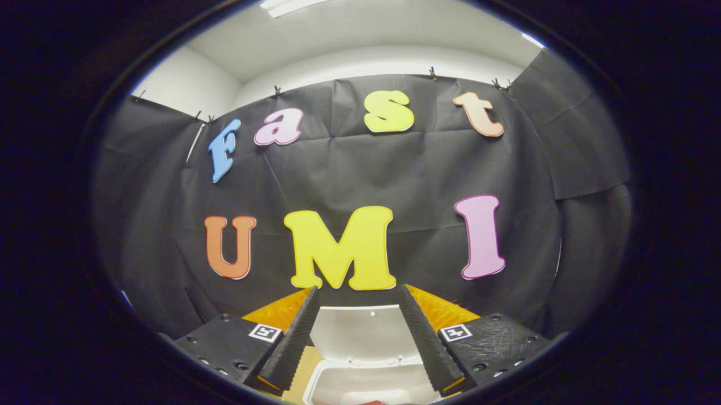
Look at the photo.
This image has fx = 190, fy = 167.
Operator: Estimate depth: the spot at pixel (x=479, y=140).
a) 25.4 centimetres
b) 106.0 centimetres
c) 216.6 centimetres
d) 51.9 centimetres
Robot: d
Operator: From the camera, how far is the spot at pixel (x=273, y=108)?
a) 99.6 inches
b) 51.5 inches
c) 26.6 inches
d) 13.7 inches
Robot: c
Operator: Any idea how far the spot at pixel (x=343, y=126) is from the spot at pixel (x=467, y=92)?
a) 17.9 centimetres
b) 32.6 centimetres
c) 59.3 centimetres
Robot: c
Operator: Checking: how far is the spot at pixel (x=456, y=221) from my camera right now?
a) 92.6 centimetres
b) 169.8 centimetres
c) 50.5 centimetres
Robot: c
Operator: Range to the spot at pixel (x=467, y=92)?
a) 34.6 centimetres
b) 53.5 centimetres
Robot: b
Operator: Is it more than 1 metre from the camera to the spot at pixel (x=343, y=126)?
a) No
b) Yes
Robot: a
